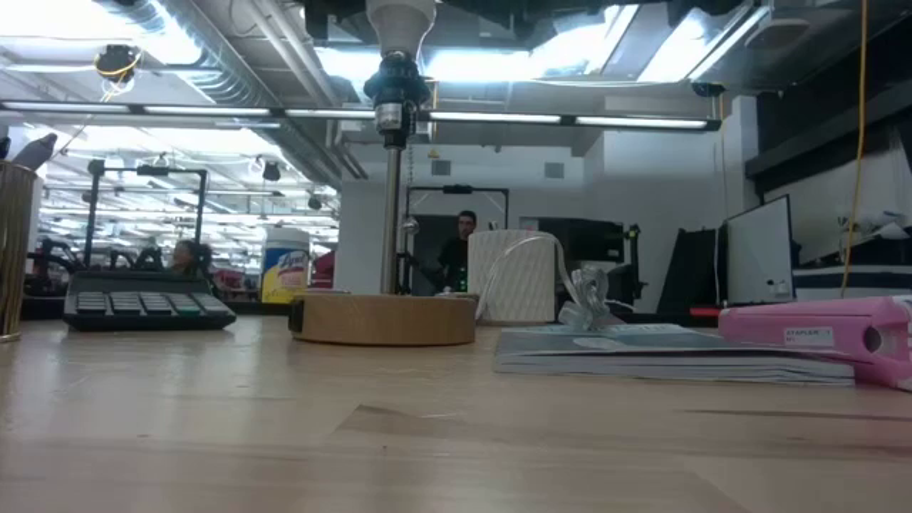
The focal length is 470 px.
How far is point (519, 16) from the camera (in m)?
0.478
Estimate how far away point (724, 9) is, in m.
0.405
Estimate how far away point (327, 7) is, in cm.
42.0
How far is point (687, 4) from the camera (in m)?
0.367
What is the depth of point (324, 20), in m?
0.431
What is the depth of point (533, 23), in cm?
45.0
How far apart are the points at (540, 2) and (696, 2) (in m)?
0.126
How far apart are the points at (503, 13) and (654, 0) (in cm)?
12.7
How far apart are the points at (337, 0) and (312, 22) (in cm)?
3.7
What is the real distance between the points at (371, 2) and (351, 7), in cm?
1.8
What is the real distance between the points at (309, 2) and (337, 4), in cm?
4.0
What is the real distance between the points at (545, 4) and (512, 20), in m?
0.101
